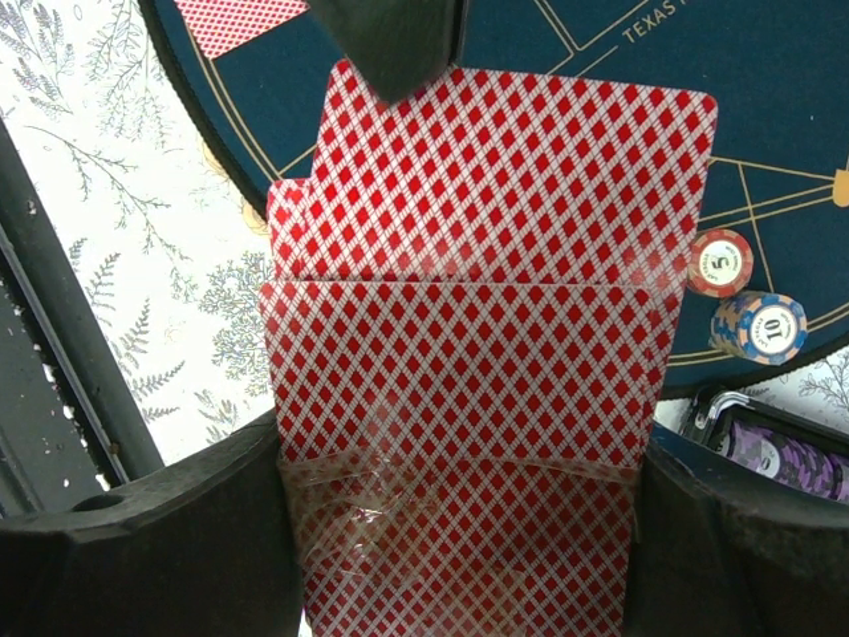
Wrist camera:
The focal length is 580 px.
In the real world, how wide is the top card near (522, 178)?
about 1.3 inches

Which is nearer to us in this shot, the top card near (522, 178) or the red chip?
the top card

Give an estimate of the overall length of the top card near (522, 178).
about 2.4 inches

